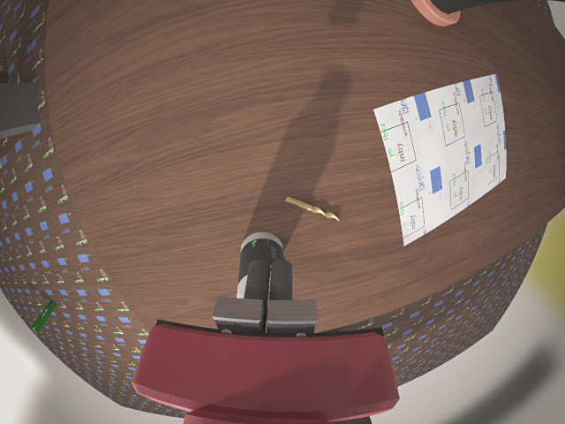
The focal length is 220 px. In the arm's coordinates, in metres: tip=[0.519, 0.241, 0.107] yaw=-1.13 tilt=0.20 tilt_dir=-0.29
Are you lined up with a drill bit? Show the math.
Drill bit: at (309, 207)
Going straight down, the gripper lands at: (264, 200)
Gap right in the image ≈ 0.051 m
Gap up in the image ≈ -0.009 m
Image right, in the arm's axes = (cos(yaw), sin(yaw)) = (cos(-1.13), sin(-1.13)) = (0.427, -0.904)
Image up, in the arm's axes = (-sin(yaw), cos(yaw)) = (0.904, 0.427)
Move = gap right * image right + gap up * image up = 0.051 * (0.427, -0.904) + (-0.009) * (0.904, 0.427) = (0.014, -0.050) m
Goal = tip + move = (0.519, 0.241) + (0.014, -0.050) = (0.533, 0.191) m
Distance to move = sqrt(0.014^2 + (-0.050)^2) = 0.052 m
Lined up (within 0.02 m)? 0.052 >= 0.02, so no
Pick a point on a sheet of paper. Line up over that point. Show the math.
Sheet of paper: at (443, 150)
Going straight down, the gripper lands at: (264, 200)
Gap right in the image ≈ 0.253 m
Gap up in the image ≈ 0.068 m
Image right, in the arm's axes = (cos(yaw), sin(yaw)) = (cos(-1.13), sin(-1.13)) = (0.427, -0.904)
Image up, in the arm's axes = (-sin(yaw), cos(yaw)) = (0.904, 0.427)
Move = gap right * image right + gap up * image up = 0.253 * (0.427, -0.904) + 0.068 * (0.904, 0.427) = (0.170, -0.200) m
Goal = tip + move = (0.519, 0.241) + (0.170, -0.200) = (0.689, 0.041) m
Distance to move = sqrt(0.170^2 + (-0.200)^2) = 0.262 m
Lined up already (within 0.02 m)? 0.262 >= 0.02, so no
